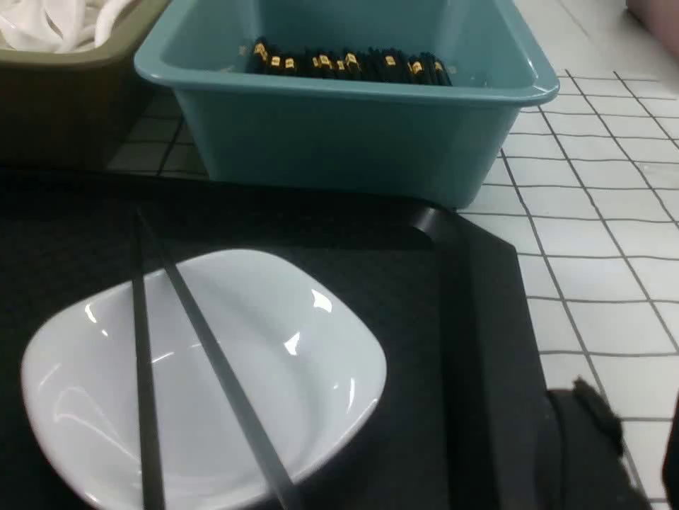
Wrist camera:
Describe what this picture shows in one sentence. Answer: A white bowl with two dark chopsticks across it sits on a black tray, with a blue-green bin of black and gold sticks and a brownish bin of white items behind it on a white tiled surface.
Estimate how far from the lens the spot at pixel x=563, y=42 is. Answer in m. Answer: 0.654
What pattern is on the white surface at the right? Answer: A grid of dark lines
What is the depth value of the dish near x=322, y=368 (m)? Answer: 0.269
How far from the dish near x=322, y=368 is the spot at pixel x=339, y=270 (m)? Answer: 0.093
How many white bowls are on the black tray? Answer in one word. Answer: One
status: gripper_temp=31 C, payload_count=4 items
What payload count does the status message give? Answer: The payload count is 4 items.
